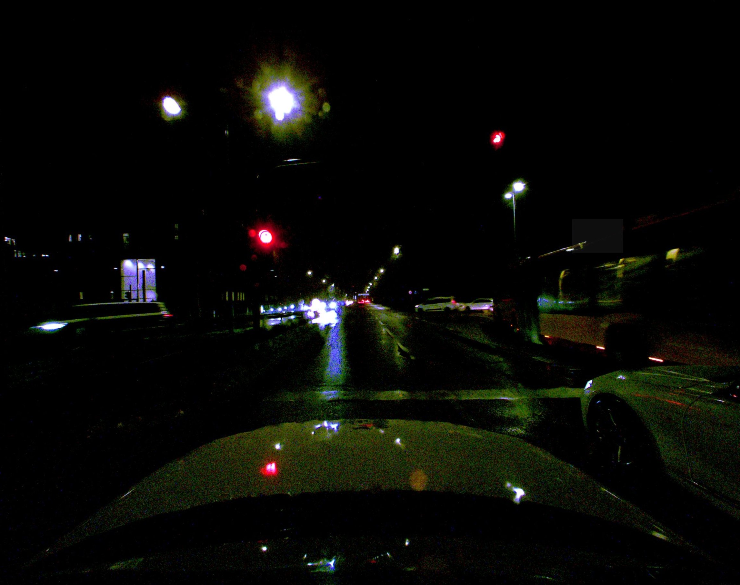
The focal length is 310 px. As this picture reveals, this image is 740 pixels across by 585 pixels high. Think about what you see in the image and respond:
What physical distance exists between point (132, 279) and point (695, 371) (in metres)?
34.4

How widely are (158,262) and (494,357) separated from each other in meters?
46.7

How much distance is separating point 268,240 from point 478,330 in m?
11.0

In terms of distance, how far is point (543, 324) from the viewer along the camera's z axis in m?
9.28

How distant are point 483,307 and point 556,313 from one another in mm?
27916

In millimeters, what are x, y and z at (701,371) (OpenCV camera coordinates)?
(2563, 606, 2505)

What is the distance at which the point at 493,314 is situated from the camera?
20120 mm

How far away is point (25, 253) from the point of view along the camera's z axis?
2.94m

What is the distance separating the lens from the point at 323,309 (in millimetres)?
49907

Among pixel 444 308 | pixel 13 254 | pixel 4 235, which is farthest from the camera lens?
pixel 444 308

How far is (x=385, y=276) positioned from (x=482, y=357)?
61626 millimetres

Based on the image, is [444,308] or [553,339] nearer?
[553,339]

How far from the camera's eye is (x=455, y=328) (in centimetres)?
1643

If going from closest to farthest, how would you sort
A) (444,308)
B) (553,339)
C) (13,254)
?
(13,254) < (553,339) < (444,308)

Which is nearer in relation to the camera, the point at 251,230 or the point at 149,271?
the point at 251,230

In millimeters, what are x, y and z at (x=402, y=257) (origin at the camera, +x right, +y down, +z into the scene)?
(6008, -6348, 59032)

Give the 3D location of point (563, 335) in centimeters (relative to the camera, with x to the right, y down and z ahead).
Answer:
(502, 111, 830)

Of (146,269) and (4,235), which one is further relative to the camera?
(146,269)

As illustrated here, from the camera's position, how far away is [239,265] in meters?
61.2

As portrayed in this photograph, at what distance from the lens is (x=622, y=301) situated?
632cm

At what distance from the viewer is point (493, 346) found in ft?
33.9

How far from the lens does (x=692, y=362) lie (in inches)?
119

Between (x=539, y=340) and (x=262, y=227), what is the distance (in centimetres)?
883
